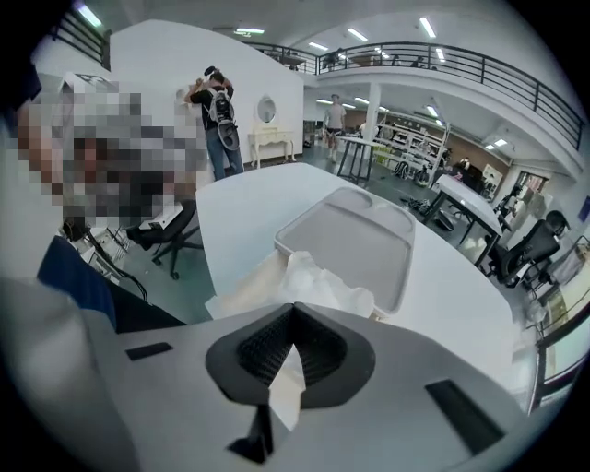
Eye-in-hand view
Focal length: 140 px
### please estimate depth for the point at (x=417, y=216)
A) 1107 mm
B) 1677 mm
B

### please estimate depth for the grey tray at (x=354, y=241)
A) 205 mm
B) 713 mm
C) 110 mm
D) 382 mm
A

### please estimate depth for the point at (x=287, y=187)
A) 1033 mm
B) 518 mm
B

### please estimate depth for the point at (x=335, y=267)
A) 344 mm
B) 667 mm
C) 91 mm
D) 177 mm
D

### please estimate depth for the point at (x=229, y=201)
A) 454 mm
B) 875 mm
A

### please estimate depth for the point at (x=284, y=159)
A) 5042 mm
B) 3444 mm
B

